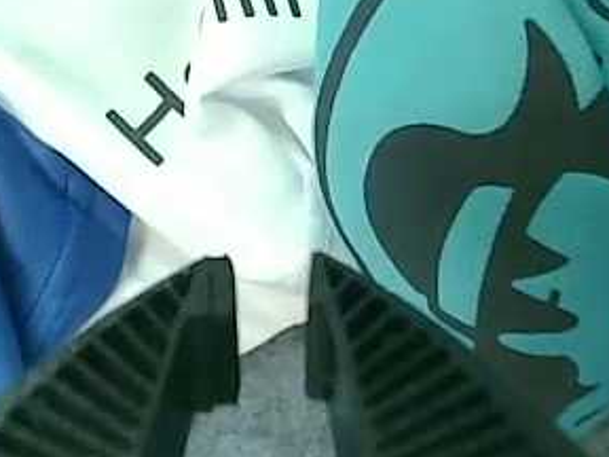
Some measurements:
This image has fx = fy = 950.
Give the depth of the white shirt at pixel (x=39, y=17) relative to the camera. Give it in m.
0.219

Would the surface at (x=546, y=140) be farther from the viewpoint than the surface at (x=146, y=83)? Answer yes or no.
No

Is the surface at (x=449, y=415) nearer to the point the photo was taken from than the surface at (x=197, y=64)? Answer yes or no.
Yes

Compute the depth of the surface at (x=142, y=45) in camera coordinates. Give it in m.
0.226

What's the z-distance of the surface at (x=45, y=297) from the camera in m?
0.235

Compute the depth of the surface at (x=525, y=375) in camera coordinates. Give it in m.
0.192

